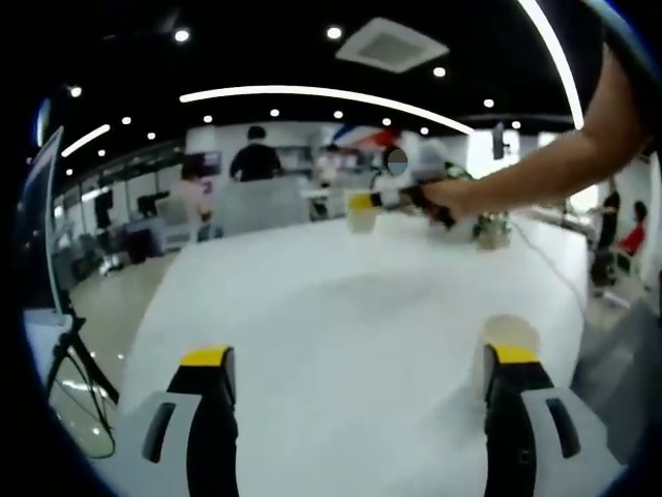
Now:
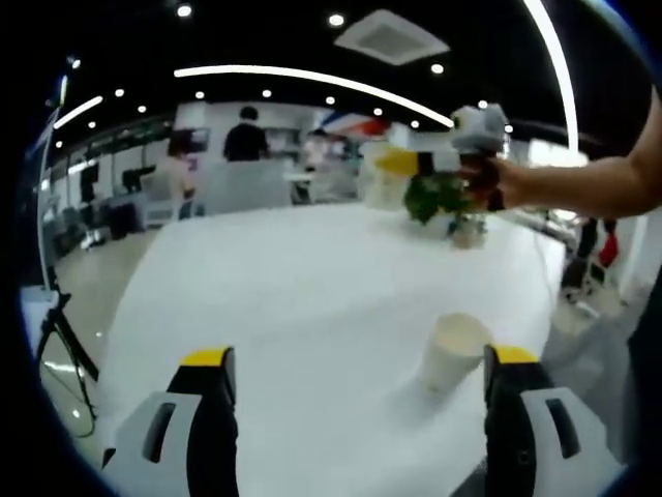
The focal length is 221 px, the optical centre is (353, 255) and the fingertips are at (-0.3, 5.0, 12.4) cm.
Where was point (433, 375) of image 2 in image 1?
[481, 382]
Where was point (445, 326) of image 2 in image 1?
[491, 329]
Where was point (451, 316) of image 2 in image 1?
[497, 318]
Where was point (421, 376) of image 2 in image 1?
[466, 384]
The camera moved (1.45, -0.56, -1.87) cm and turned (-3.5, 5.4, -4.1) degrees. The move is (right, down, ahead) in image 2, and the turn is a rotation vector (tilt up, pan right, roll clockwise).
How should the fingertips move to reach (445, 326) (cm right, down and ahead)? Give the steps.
Same point in image 1: (491, 329)
Lens distortion: too large to triangulate
Depth ≈ 22.6 cm
Right of the camera ≈ 10.4 cm
Down from the camera ≈ 8.1 cm
From the fingertips = (right, down, depth) − fingertips = (10.4, 8.1, 22.6) − (-0.3, 5.0, 12.4) = (10.7, 3.1, 10.2) cm
Is that point where the fingertips would close? no
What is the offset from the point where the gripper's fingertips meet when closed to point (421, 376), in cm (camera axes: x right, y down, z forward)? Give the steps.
Same point in image 1: (466, 384)
Lens distortion: too large to triangulate
Depth ≈ 24.5 cm
Right of the camera ≈ 8.8 cm
Down from the camera ≈ 15.7 cm
From the fingertips = (right, down, depth) − fingertips = (8.8, 15.7, 24.5) − (-0.3, 5.0, 12.4) = (9.1, 10.7, 12.1) cm
Is that point where the fingertips would close? no
